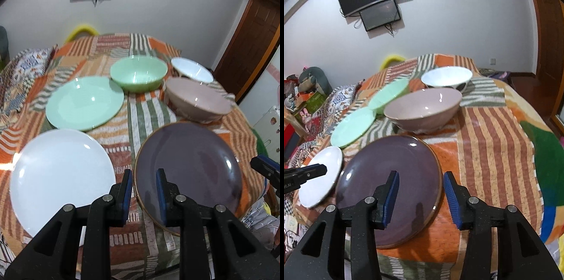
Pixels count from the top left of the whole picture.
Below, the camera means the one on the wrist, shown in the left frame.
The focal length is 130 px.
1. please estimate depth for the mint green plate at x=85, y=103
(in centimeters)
Somewhere near 28.0 cm.
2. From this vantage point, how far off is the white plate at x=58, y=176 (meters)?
The camera is 0.180 m from the white plate at x=58, y=176.
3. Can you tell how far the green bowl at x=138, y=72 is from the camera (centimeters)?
Looks like 34.5 cm.
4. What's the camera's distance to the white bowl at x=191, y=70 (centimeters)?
Somewhere near 39.1 cm.
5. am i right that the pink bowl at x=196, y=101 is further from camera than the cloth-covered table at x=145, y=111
Yes
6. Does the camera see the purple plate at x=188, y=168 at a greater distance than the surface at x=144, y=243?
Yes
